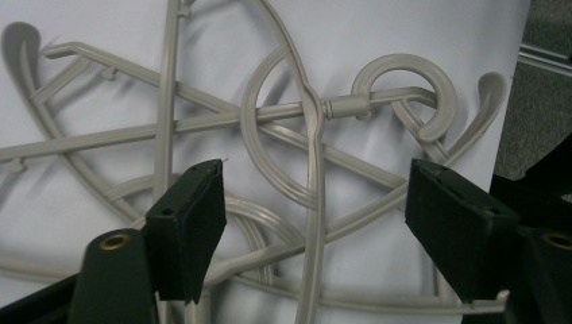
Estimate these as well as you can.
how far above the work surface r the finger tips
around 7.9cm
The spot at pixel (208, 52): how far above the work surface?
around 0.0cm
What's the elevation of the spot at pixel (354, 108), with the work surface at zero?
around 2.9cm
